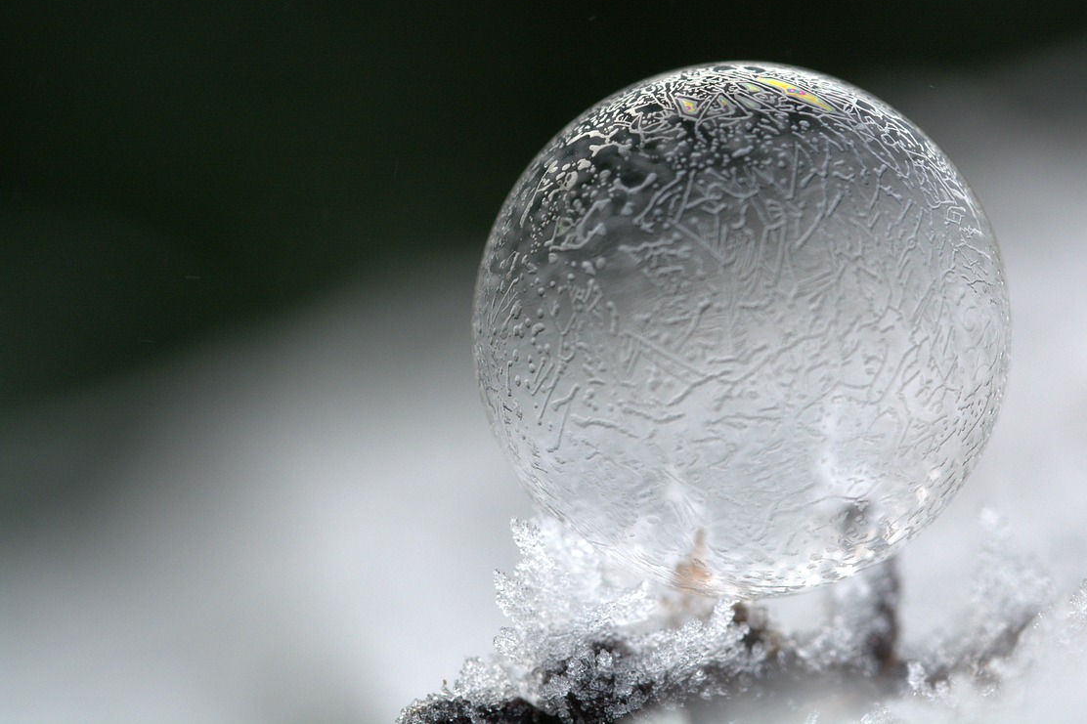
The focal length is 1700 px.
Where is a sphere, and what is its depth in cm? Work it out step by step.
Pixel: (741, 329)
Edge pixels: (497, 221), (988, 434)
Apparent size = √((988 - 497)² + (434 - 221)²) = 535 px
Actual size ≈ 3.5 cm
Distance = focal length × actual size / apparent size = 1700 × 3.5 / 535 = 11.1 cm
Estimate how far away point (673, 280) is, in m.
0.11
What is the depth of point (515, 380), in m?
0.12
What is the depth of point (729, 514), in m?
0.11
